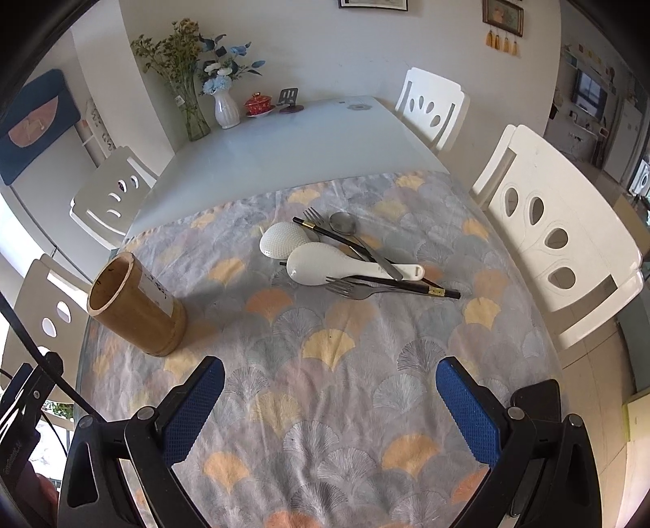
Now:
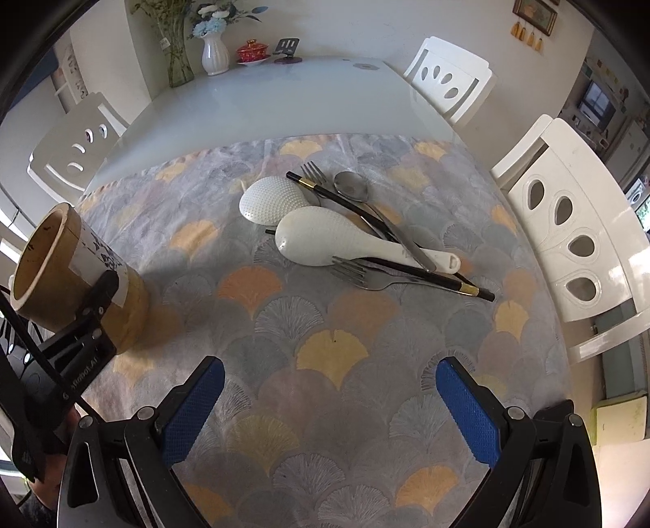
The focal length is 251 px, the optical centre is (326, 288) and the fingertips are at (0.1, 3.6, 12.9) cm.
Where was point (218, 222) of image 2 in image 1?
[244, 259]
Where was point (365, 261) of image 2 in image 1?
[352, 278]
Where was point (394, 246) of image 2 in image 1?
[372, 265]
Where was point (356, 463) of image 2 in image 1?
[348, 429]
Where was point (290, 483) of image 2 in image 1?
[296, 445]
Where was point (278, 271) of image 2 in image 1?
[289, 291]
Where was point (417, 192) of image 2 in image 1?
[395, 221]
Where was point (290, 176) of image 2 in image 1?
[295, 221]
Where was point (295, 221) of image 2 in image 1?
[300, 255]
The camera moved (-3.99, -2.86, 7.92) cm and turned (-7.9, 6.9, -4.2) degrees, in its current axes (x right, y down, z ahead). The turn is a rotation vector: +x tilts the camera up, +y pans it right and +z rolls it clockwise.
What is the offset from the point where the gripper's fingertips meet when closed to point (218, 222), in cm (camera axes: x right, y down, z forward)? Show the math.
Match in image 1: (244, 259)
Lens distortion: small
With the camera's turn undone = (244, 259) rotated by (7.9, -6.9, 4.2) degrees = (210, 213)
Shift in y = 213 - 222 = -9 px, too small to triangulate
Depth by eye ≈ 24.9 cm
Right of the camera ≈ -11.8 cm
Down from the camera ≈ -7.1 cm
Offset = (right, down, depth) - fingertips = (-11.8, -7.1, 24.9) - (0.1, 3.6, 12.9) = (-11.9, -10.7, 12.0) cm
Between the fingers? no
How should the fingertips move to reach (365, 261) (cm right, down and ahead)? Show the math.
Match in image 1: (352, 278)
Lens distortion: small
With the camera's turn undone = (352, 278) rotated by (7.9, -6.9, 4.2) degrees = (324, 244)
Shift in x = 324 - 365 = -41 px
Pixels from centre = 324 - 326 = -2 px
Depth = (focal length × move right - pixels from centre × move ahead) / shift = (251 × (-3.99) - (-2) × 7.92) / (-41) = (-1001.49 - (-15.84)) / (-41) = -985.65 / (-41) = 24.0 cm
Right of the camera = (x - centre x) × depth / focal length = (365 - 326) × 24.0 / 251 = 3.7 cm
Down from the camera = (y - centre y) × depth / focal length = (261 - 288) × 24.0 / 251 = -2.6 cm
Offset = (right, down, depth) - fingertips = (3.7, -2.6, 24.0) - (0.1, 3.6, 12.9) = (3.6, -6.2, 11.1) cm
Between the fingers? no
